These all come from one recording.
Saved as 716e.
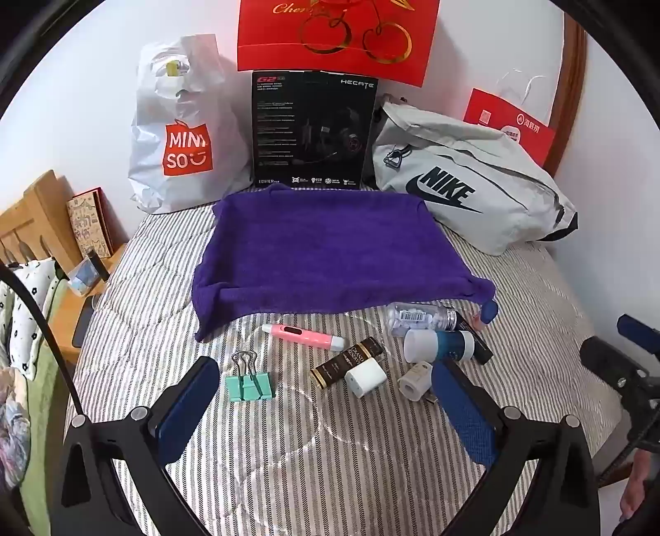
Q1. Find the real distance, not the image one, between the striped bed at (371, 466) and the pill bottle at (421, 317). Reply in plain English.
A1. Roughly 0.162 m.

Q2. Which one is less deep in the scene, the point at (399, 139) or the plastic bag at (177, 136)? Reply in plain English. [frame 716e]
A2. the plastic bag at (177, 136)

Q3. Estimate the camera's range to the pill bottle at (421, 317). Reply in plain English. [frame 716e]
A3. Close to 0.261 m.

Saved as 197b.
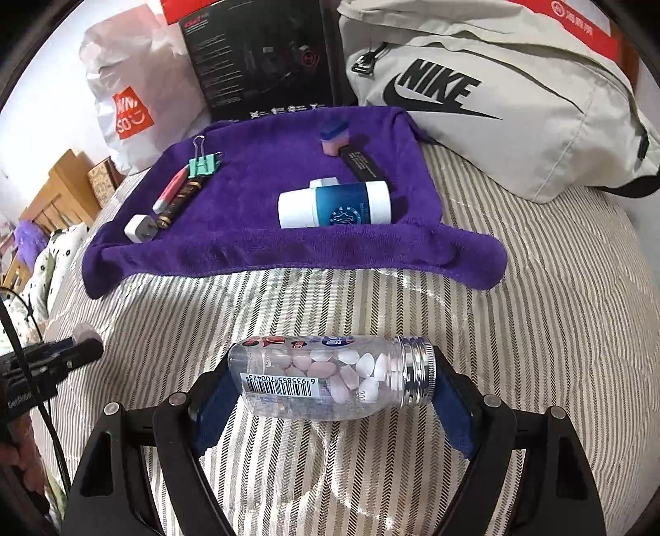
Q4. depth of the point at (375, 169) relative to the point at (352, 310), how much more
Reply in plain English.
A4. Around 0.051 m deeper.

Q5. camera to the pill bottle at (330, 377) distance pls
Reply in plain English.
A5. Estimated at 0.090 m.

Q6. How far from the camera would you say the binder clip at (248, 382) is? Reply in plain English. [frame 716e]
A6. 0.219 m, roughly.

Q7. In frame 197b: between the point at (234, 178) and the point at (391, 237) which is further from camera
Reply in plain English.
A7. It would be the point at (234, 178).

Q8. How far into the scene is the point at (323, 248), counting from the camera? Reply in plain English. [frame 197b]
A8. 0.154 m or so.

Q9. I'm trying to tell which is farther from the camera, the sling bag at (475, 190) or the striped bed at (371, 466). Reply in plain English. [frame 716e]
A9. The sling bag, by depth.

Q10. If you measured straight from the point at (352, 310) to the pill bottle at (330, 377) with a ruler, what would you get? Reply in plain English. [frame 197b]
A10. Close to 0.074 m.

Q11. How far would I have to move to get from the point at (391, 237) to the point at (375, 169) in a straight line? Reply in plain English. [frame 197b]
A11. Best guess: 0.103 m.

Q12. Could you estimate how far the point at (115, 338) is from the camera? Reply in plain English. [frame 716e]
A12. Approximately 0.236 m.

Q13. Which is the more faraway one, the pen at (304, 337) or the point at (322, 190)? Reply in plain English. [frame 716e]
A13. The point at (322, 190) is the more distant one.

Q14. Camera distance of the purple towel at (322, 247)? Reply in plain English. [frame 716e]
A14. 0.357 m from the camera.

